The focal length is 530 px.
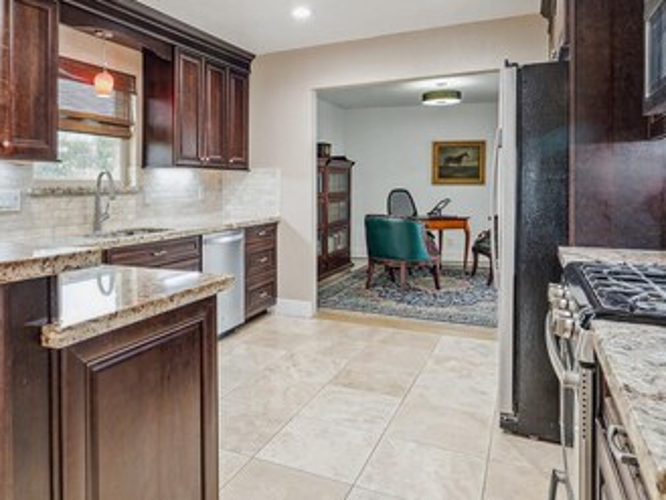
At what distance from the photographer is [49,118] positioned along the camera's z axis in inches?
112

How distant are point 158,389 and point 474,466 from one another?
165 centimetres

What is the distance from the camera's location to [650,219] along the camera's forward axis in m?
2.60

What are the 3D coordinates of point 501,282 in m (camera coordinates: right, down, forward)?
(0.82, 0.15, 2.92)

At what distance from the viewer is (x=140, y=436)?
1.39 metres

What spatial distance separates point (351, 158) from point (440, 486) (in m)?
6.96

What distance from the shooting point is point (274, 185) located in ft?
16.7

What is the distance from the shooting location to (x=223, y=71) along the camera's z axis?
464cm

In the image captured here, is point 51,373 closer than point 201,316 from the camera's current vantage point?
Yes

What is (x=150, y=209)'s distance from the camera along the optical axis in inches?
171

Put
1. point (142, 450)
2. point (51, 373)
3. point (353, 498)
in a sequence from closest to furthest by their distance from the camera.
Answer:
point (51, 373) < point (142, 450) < point (353, 498)

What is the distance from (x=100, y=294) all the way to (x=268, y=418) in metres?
1.72

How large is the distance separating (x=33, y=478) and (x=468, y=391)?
2.74 m

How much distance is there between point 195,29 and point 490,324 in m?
3.52

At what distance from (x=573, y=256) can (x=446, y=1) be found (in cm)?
222

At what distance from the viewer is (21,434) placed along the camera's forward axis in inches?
41.7

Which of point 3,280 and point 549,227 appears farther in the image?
point 549,227

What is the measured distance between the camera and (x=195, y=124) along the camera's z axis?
14.0ft

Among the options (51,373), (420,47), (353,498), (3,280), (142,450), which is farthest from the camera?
(420,47)

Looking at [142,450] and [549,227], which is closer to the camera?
[142,450]

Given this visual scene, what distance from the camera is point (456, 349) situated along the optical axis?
424cm

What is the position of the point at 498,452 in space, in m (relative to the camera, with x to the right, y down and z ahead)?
(0.73, 0.92, 2.71)

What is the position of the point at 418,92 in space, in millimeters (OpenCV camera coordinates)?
(1080, -2162, 7283)
